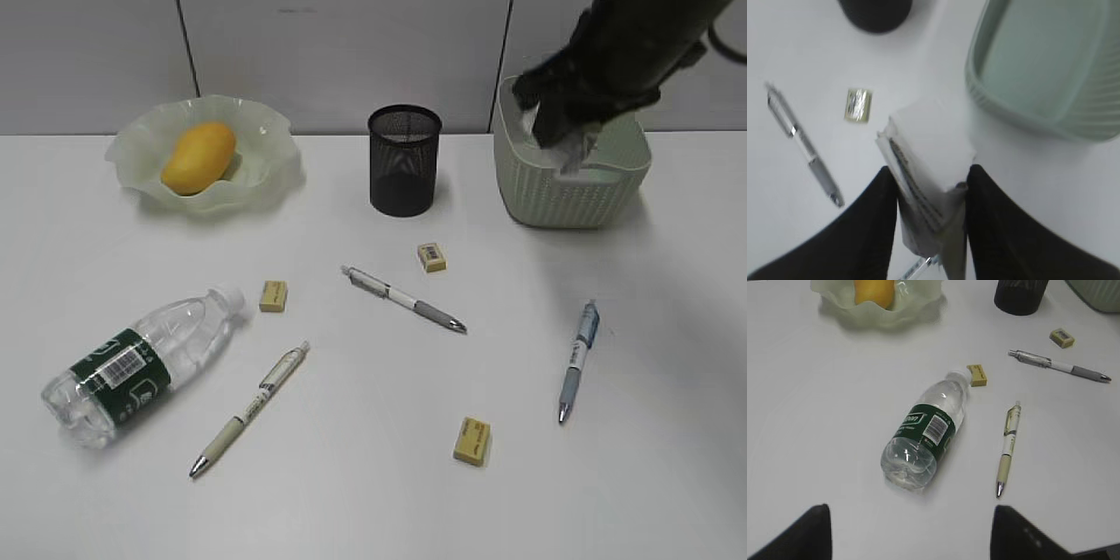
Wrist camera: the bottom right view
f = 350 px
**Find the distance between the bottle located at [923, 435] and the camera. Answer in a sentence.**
The distance between the lens and the bottle located at [923, 435] is 14.0 inches.

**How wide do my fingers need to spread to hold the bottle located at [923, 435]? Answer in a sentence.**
The width across the bottle located at [923, 435] works out to 2.2 inches.

